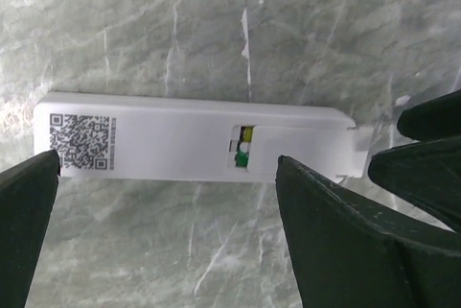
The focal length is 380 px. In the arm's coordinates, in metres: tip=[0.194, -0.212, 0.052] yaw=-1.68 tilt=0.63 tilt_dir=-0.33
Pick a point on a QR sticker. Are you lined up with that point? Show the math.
QR sticker: at (81, 138)
Going straight down, the gripper lands at: (161, 144)
Offset right in the image ≈ -0.035 m
Offset up in the image ≈ 0.003 m
Image right, in the arm's axes = (cos(yaw), sin(yaw)) = (cos(-1.68), sin(-1.68)) = (-0.109, -0.994)
Image up, in the arm's axes = (-sin(yaw), cos(yaw)) = (0.994, -0.109)
Move = offset right × image right + offset up × image up = -0.035 × (-0.109, -0.994) + 0.003 × (0.994, -0.109) = (0.007, 0.034) m
Goal = tip + move = (0.194, -0.212) + (0.007, 0.034) = (0.201, -0.178) m
Length of the move = √(0.007² + 0.034²) = 0.035 m
Lined up (within 0.02 m)? 0.035 ≥ 0.02, so no
